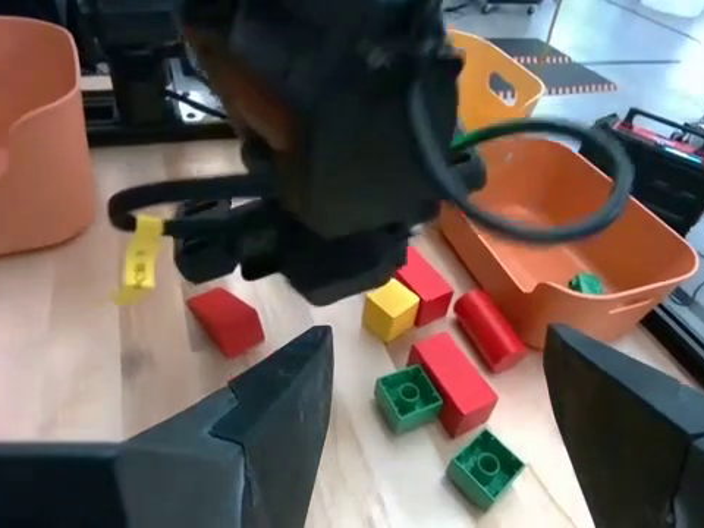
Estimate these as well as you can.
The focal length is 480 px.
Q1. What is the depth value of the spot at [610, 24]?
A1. Roughly 4295 mm

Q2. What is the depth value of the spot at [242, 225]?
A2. Roughly 264 mm

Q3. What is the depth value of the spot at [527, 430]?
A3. Roughly 310 mm

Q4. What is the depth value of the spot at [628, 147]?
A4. Roughly 1807 mm

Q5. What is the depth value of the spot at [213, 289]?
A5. Roughly 373 mm

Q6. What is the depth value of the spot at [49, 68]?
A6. Roughly 458 mm

